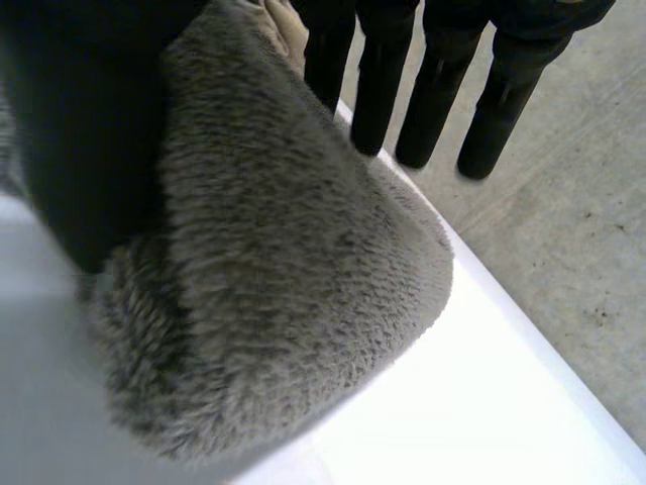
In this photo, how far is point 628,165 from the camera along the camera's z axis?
0.524 metres

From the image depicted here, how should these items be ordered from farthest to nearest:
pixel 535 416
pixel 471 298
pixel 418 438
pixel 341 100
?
pixel 341 100, pixel 471 298, pixel 535 416, pixel 418 438

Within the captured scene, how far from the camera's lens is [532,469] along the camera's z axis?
21.7cm

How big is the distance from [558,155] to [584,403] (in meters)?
0.337

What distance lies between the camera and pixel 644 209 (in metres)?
0.510

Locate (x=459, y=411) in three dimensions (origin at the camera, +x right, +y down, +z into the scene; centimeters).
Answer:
(7.3, 9.0, 20.6)

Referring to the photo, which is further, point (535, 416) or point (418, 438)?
point (535, 416)

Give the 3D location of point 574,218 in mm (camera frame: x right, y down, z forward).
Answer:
(358, -29, 554)

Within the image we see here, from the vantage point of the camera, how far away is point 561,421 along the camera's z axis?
319 mm

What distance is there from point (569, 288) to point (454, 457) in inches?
18.62

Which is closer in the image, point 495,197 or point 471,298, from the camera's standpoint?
point 471,298

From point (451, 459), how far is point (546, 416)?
171 millimetres

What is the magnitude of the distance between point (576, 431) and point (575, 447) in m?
0.039

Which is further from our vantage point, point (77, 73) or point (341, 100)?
point (341, 100)

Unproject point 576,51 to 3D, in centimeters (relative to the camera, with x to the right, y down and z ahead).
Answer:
(37.2, -27.2, 56.9)

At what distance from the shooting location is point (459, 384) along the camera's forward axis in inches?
9.01

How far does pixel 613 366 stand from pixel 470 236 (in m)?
0.251

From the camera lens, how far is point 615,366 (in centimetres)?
51.4

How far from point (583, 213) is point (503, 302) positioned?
184 millimetres

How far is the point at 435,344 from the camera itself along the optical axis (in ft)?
0.799

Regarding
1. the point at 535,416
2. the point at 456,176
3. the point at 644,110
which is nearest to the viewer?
the point at 535,416

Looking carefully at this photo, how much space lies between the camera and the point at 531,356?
1.324ft

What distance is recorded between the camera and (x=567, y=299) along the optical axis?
550 millimetres
